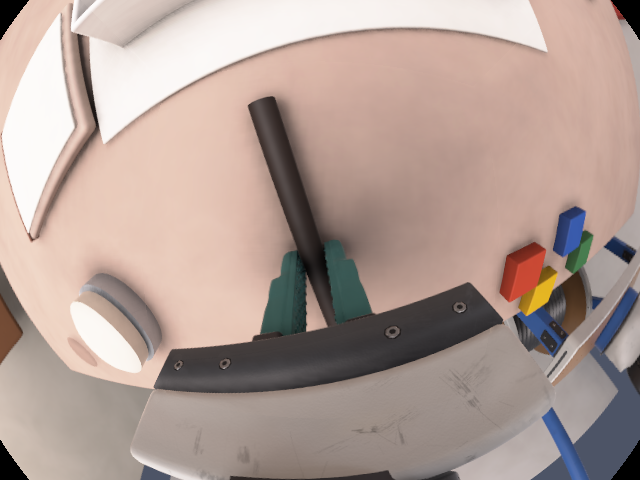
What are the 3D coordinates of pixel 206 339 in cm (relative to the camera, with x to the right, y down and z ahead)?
(-11.2, 9.8, 19.0)

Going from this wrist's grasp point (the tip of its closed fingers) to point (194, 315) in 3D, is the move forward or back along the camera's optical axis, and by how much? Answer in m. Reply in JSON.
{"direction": "forward", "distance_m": 0.024}

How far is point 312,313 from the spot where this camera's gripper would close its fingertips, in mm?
55

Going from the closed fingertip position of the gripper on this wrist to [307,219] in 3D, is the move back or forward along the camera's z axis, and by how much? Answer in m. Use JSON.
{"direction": "back", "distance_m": 0.023}

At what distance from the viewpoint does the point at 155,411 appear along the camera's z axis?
4.1 centimetres

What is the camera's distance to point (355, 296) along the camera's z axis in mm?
91

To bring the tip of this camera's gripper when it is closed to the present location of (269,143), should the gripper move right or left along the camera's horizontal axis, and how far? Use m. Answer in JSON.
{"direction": "left", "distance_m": 0.023}

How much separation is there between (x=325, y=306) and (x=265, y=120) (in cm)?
12.4

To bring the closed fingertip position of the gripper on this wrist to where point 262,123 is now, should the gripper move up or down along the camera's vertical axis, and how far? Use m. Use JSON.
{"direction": "up", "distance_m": 0.073}

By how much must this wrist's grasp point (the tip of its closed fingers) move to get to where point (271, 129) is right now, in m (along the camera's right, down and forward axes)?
(-0.022, -0.070, -0.046)

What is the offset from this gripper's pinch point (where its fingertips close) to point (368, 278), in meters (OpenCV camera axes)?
(0.040, 0.017, 0.015)

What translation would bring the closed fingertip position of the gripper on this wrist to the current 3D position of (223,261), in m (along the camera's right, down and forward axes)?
(-0.067, 0.003, 0.003)

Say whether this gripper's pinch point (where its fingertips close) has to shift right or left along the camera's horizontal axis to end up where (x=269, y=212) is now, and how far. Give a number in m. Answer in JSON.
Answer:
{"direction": "left", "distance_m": 0.029}

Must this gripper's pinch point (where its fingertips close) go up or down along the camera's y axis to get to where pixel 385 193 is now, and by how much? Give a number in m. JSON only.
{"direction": "up", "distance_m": 0.042}

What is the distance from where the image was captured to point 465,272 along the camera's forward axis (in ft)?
0.567

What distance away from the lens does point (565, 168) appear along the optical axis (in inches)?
5.20

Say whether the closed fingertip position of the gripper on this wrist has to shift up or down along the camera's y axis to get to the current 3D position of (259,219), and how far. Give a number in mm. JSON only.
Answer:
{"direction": "up", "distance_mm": 26}

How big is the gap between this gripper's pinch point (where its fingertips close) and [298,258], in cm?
1.3
